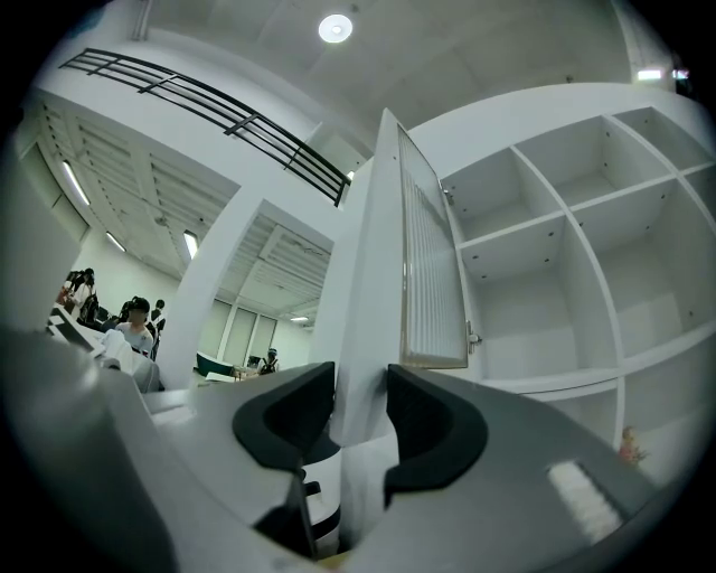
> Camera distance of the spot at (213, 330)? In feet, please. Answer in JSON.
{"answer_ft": 14.3}
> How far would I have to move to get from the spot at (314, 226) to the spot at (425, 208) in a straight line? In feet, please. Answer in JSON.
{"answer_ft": 4.7}
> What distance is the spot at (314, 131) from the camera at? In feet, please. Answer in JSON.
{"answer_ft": 7.9}
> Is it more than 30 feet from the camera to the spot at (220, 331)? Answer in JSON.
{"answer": false}
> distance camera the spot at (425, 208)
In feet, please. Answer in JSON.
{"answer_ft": 0.8}
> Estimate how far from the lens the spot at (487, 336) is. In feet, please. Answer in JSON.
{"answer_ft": 1.4}
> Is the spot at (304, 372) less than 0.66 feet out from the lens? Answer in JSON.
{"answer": true}
